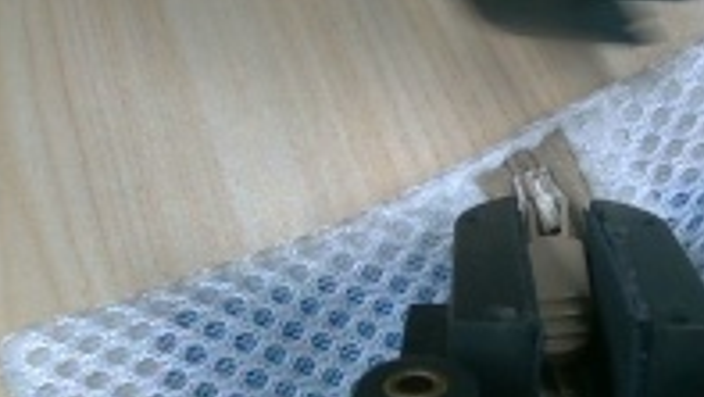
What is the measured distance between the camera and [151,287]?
0.135 m

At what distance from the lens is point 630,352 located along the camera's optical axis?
0.069 metres

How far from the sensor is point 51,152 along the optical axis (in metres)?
0.151

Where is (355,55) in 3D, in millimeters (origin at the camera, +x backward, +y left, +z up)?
(-135, -1, 24)

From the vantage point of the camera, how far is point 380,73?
13.3 cm

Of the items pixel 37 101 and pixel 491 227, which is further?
pixel 37 101

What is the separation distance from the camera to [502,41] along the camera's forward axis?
127mm

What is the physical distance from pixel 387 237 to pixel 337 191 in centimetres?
2.9

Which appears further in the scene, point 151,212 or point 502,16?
point 151,212

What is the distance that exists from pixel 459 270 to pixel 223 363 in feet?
0.122

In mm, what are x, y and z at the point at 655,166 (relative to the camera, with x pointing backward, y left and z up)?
(-95, -39, 4)

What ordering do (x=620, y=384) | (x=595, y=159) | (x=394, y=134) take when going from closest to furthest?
1. (x=620, y=384)
2. (x=595, y=159)
3. (x=394, y=134)

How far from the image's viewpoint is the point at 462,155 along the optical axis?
0.406ft

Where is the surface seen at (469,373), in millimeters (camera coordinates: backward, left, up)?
(-67, -10, -15)

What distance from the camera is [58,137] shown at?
0.151m

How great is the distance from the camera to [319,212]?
0.425 ft

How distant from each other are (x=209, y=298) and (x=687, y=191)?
0.208ft

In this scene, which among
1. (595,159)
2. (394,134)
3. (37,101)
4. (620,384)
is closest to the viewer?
(620,384)

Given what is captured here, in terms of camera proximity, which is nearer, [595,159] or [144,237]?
[595,159]

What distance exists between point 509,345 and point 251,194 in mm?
73

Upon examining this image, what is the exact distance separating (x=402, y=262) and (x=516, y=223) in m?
0.017

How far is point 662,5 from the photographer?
0.119m

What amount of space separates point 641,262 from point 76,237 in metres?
0.102
